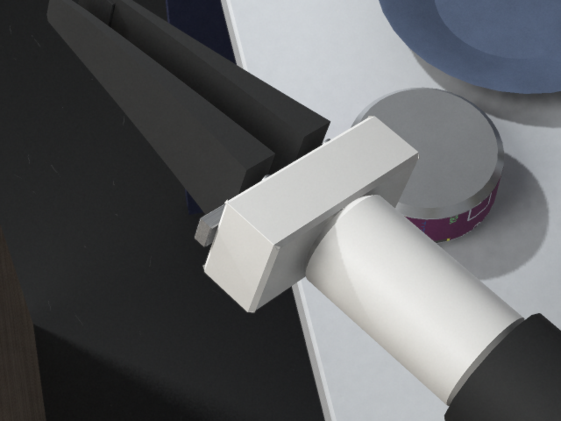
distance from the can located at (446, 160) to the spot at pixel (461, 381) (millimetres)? 277 millimeters or so.
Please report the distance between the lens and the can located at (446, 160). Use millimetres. 732 millimeters or so.
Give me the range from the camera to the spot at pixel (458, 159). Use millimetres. The depth is 732 millimeters.
